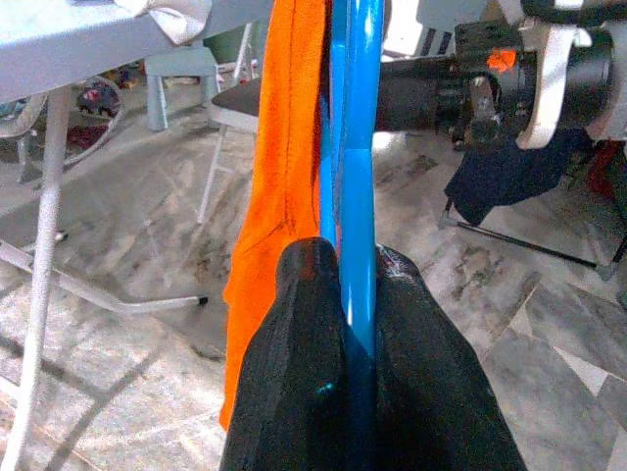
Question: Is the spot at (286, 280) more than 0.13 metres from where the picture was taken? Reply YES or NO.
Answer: NO

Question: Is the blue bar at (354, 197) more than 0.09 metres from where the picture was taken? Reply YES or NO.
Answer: NO

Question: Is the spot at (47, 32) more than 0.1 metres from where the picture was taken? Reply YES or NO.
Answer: YES

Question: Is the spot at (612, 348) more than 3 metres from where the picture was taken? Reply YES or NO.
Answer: NO

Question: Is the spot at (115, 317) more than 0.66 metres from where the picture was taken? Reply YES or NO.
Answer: YES

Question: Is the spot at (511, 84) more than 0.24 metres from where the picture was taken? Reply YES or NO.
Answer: NO

